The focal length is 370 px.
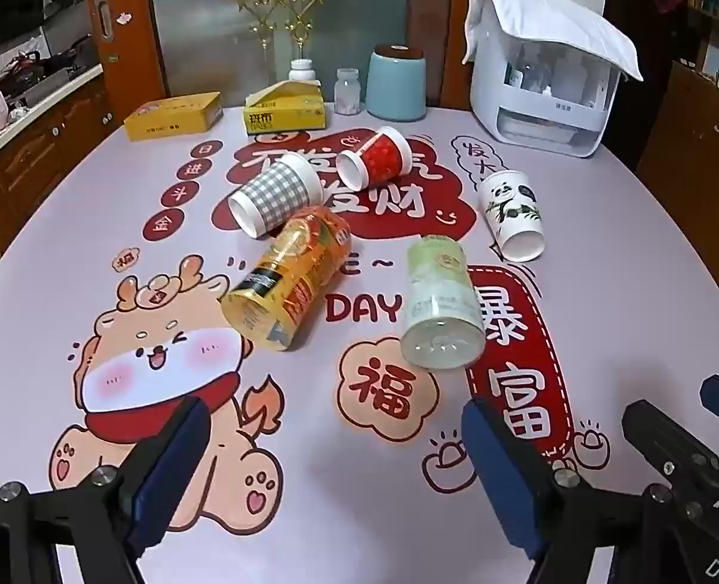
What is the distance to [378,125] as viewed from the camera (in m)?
0.60

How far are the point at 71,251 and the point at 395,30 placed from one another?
2.294 feet

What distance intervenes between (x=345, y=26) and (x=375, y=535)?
2.590 feet

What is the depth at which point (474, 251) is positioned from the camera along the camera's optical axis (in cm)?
38.9

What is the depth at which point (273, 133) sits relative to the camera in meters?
0.57

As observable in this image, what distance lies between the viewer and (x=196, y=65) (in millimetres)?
610

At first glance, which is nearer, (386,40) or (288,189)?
(288,189)

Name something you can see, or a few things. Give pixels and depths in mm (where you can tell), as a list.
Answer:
- pale green translucent plastic cup (442, 304): 255 mm
- orange-printed clear plastic cup (290, 280)
- grey-and-white checked paper cup (275, 193): 356 mm

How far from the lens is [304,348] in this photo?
0.30 meters

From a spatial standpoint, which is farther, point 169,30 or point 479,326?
point 169,30

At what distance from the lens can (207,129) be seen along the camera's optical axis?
581mm

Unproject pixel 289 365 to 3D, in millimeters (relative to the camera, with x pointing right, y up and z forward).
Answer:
(-56, -59, 287)

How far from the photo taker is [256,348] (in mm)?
296

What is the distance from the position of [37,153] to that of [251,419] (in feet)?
5.10

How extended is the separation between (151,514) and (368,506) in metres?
0.19

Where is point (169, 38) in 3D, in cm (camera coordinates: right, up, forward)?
(-37.7, 53.3, 54.8)

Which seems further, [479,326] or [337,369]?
[337,369]

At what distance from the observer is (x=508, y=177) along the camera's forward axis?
0.38 m
